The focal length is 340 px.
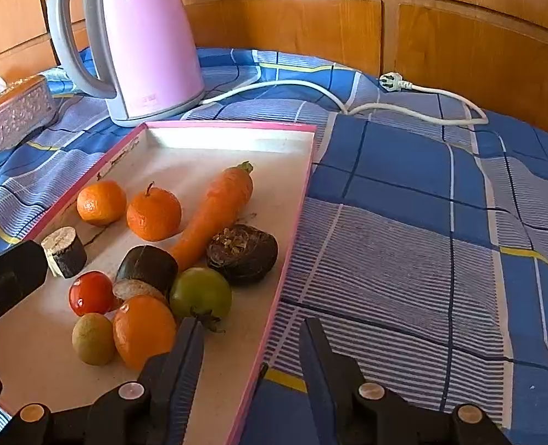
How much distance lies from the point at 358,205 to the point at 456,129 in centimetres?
20.8

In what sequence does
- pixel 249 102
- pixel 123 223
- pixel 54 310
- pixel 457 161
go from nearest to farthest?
1. pixel 54 310
2. pixel 123 223
3. pixel 457 161
4. pixel 249 102

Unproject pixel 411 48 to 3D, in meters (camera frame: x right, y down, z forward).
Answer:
(0.210, -0.263, 0.431)

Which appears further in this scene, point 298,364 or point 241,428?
point 298,364

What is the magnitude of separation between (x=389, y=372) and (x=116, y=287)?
0.153 metres

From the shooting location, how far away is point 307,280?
0.205 meters

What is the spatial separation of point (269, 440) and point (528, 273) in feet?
0.718

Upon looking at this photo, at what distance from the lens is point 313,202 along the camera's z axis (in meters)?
0.266

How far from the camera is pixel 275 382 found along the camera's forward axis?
0.506ft

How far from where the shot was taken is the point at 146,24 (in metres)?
0.330

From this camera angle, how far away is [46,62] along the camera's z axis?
66.3 centimetres

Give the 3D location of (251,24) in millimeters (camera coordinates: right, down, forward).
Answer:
(-32, -328, 488)

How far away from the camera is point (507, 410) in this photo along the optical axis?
127mm

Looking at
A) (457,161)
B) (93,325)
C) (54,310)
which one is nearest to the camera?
(93,325)

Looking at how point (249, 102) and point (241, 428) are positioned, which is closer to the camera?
point (241, 428)

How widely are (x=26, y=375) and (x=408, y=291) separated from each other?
0.790 ft

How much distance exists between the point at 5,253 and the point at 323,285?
0.554 ft

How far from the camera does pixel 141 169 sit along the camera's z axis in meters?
0.310

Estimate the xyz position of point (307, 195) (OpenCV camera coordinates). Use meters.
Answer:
(0.027, -0.022, 0.272)

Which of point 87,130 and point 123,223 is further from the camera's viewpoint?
point 87,130

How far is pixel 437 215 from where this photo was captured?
25.5 cm

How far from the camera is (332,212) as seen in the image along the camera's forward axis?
25.7cm

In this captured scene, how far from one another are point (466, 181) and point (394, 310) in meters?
0.178
